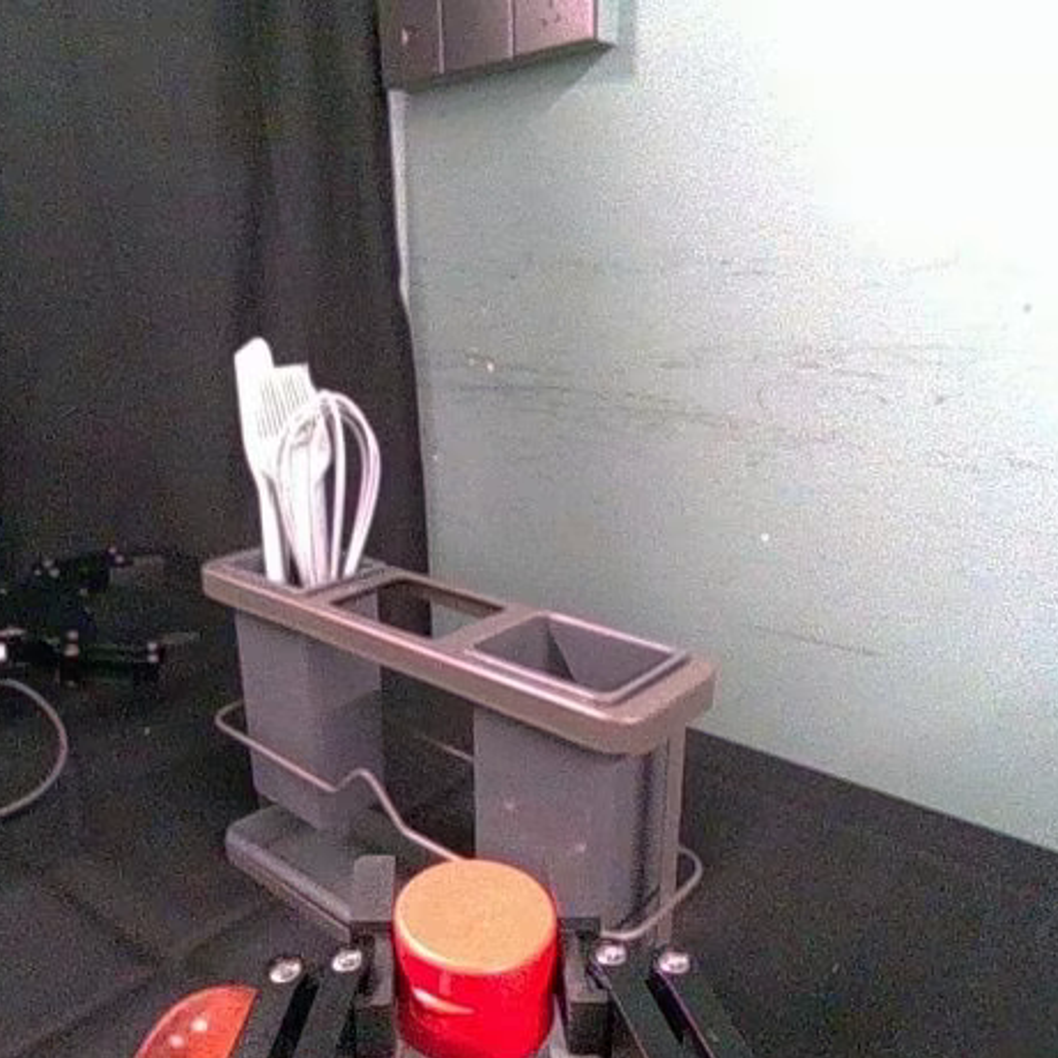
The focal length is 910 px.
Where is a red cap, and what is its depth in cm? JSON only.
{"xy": [472, 921], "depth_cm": 13.9}
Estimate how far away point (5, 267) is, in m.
0.861
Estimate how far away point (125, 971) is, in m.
0.407
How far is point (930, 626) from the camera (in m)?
0.749
